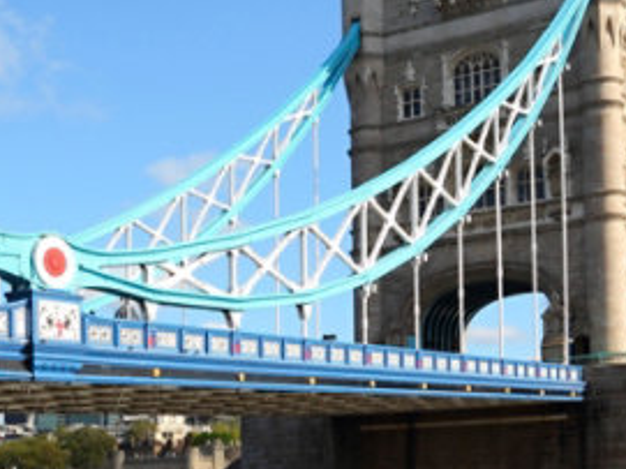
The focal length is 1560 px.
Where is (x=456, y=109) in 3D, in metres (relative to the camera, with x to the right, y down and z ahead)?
(4.61, -4.03, 50.84)

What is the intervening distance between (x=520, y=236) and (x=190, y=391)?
66.0 ft

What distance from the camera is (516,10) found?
50.5 meters

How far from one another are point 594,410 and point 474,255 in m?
9.04

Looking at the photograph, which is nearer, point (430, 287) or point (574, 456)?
point (574, 456)

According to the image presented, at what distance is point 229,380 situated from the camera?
30940mm

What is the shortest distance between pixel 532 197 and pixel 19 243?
23.8 meters

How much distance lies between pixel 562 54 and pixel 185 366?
22.0 m

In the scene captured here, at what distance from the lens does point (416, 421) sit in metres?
44.2

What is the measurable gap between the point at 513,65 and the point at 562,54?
112 inches

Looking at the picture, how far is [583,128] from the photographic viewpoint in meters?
48.4

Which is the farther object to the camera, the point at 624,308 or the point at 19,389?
the point at 624,308

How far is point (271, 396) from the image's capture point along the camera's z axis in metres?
35.0

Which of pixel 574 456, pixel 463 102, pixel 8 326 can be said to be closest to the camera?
pixel 8 326

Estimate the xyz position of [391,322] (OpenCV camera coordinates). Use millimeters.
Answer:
(2523, 2833, 51199)

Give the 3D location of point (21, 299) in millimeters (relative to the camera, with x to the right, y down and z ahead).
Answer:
(-5019, 1123, 26763)

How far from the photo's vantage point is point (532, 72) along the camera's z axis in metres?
47.0

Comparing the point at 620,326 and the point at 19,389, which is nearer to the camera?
the point at 19,389

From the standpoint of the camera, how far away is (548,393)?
41246 mm

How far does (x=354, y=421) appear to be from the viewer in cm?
4521

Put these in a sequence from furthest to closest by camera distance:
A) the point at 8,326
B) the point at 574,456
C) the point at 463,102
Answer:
the point at 463,102 > the point at 574,456 > the point at 8,326

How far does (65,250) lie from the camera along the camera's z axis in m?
27.9

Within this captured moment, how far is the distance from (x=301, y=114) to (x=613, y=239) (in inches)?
395
